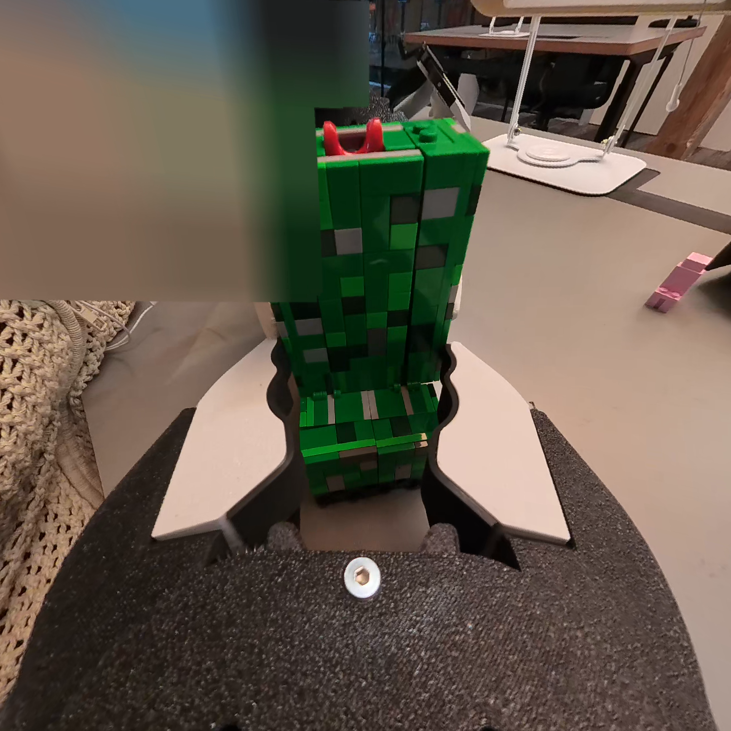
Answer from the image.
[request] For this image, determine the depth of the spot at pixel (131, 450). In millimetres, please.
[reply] Roughly 186 millimetres from the viewpoint.
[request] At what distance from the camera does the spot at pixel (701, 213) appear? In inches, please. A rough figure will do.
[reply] That's 14 inches.
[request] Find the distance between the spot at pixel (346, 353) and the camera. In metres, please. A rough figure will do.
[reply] It's 0.13 metres away.
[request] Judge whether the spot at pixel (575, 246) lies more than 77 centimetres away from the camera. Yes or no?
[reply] no
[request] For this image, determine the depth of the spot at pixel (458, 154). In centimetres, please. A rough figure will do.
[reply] Depth: 8 centimetres.
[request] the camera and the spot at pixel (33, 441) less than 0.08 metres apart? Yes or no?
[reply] no
